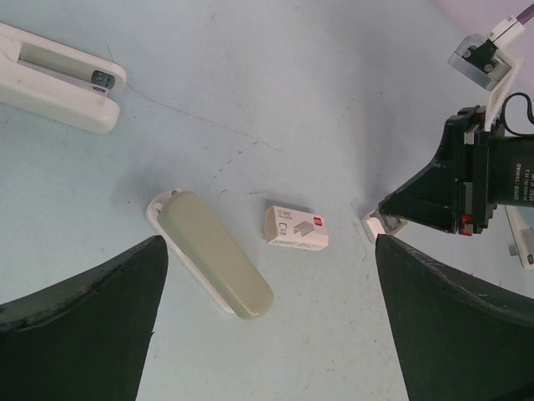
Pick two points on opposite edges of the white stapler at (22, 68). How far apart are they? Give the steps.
Physical size: about 4.5 cm
Edges: (10, 104), (34, 35)
Size in pixels = sqrt((34 - 10)^2 + (104 - 35)^2) = 73 px
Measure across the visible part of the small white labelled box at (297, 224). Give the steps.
Physical size: about 3.2 cm
Edges: (294, 247), (299, 211)
Size in pixels = sqrt((299 - 294)^2 + (247 - 211)^2) = 36 px
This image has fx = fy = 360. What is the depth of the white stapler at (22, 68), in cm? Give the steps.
Distance = focal length * physical size / size in pixels = 360 * 4.5 / 73 = 22.2 cm
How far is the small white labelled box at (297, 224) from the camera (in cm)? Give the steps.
Distance = focal length * physical size / size in pixels = 360 * 3.2 / 36 = 32.0 cm
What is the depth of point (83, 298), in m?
0.085
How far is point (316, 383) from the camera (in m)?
0.304
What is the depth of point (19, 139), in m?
0.229
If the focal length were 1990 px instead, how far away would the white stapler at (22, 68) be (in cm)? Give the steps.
Distance = focal length * physical size / size in pixels = 1990 * 4.5 / 73 = 122.7 cm
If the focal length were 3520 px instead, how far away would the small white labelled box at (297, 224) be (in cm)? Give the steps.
Distance = focal length * physical size / size in pixels = 3520 * 3.2 / 36 = 312.9 cm
